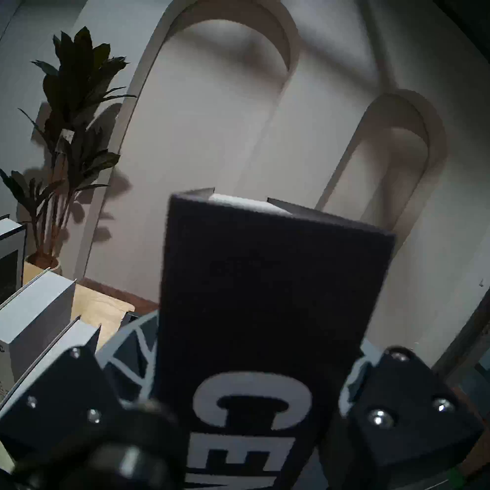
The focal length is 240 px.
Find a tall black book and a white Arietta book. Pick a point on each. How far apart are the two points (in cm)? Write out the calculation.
Tall black book: pixel (272, 286), depth ≈ 5.9 cm
White Arietta book: pixel (23, 325), depth ≈ 23.4 cm
Gap in the image plane ≈ 27.4 cm
Depth gap = 23.4 - 5.9 = 17.5 cm
Total distance = √(gap in the image plane² + depth gap²) = √(27.4² + 17.5²) = 32.5 cm
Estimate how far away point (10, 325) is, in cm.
22.3
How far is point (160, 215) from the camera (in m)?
1.646
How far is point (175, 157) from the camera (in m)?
1.527
